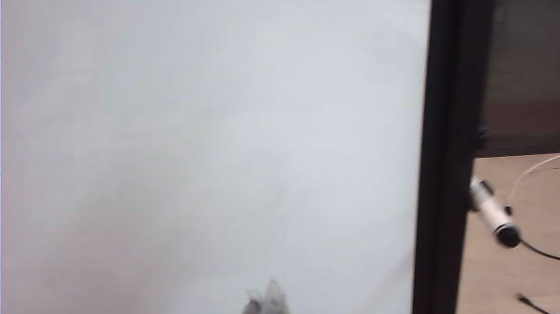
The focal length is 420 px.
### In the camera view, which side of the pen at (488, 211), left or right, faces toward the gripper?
left

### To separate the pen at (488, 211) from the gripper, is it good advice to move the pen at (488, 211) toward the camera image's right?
yes

